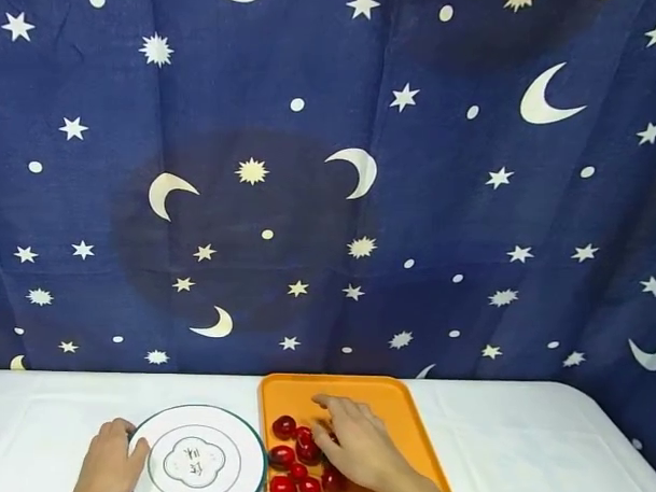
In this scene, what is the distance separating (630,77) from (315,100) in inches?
12.07

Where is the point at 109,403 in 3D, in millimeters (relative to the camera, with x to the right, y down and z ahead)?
(-304, 250, 662)

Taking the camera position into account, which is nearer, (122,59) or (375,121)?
(122,59)

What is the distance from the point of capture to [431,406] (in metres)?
0.759

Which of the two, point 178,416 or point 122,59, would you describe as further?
point 178,416

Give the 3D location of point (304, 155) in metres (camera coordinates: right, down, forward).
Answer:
(-0.027, -0.110, 0.566)

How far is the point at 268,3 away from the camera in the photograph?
470mm

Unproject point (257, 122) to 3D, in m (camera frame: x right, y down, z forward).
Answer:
(-0.074, -0.145, 0.533)

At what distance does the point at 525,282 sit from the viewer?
2.427ft

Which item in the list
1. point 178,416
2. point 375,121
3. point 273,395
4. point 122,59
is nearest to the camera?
point 122,59

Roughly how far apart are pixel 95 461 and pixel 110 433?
5.2 cm

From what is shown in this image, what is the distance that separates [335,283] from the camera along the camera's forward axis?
66.6 centimetres

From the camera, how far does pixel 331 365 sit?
2.524 feet

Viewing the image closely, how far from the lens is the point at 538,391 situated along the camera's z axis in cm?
84.4

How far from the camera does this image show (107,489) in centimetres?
47.7

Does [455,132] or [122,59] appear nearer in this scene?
[122,59]

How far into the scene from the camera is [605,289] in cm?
77.6

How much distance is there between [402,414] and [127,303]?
414 mm

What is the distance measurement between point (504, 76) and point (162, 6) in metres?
0.346

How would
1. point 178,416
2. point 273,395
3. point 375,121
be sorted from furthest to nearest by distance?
point 273,395
point 178,416
point 375,121

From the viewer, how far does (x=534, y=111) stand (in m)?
0.602

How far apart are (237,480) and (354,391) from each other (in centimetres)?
23.0

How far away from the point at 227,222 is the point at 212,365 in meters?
0.285
